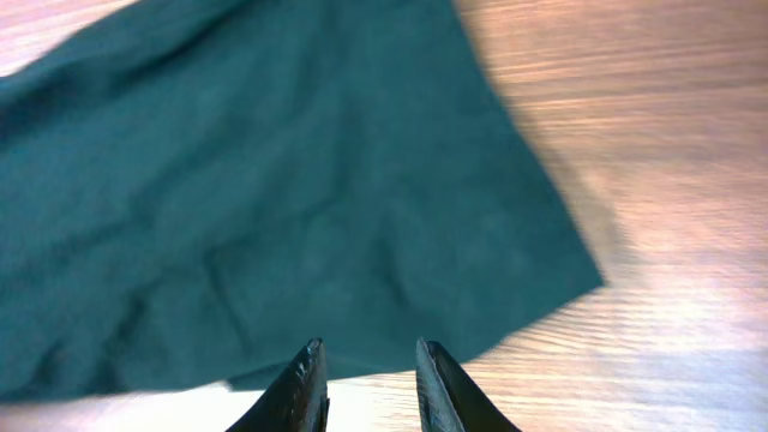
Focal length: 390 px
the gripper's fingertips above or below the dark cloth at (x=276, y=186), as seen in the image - below
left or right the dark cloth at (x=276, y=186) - left
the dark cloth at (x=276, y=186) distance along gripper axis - 17.2cm
